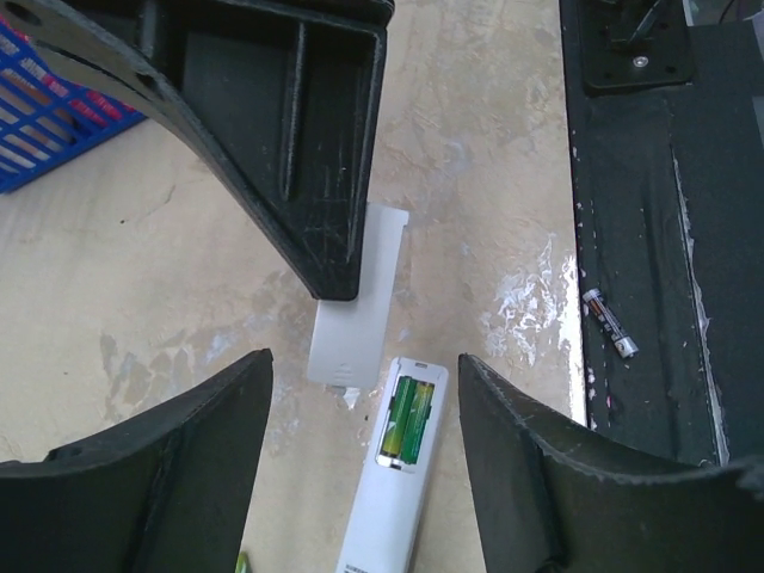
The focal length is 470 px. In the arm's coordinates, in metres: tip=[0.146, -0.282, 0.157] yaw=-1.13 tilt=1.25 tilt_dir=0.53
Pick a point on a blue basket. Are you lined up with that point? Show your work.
Blue basket: pixel (54, 118)
Going straight down, the gripper lands at: (366, 369)
Gap right in the image ~ -0.288 m
Gap up in the image ~ 0.236 m
Image right, in the arm's axes = (cos(yaw), sin(yaw)) = (cos(-1.13), sin(-1.13)) = (0.427, -0.904)
Image up, in the arm's axes = (-sin(yaw), cos(yaw)) = (0.904, 0.427)
Move = gap right * image right + gap up * image up = -0.288 * (0.427, -0.904) + 0.236 * (0.904, 0.427) = (0.090, 0.361) m
Goal = tip + move = (0.146, -0.282) + (0.090, 0.361) = (0.236, 0.079) m
Distance to move = sqrt(0.090**2 + 0.361**2) = 0.372 m
Lined up (within 0.02 m)? 0.372 >= 0.02, so no
